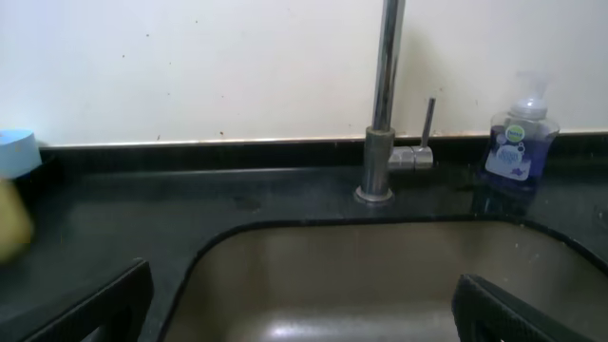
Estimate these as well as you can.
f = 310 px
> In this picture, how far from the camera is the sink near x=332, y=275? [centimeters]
41.0 cm
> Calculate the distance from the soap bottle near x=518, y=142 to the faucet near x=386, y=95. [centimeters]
20.0 cm
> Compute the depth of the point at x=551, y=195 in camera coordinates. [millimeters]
408 mm
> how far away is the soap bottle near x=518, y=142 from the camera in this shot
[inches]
16.0 in
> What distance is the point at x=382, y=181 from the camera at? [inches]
15.7 in
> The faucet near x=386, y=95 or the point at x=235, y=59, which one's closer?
The faucet near x=386, y=95
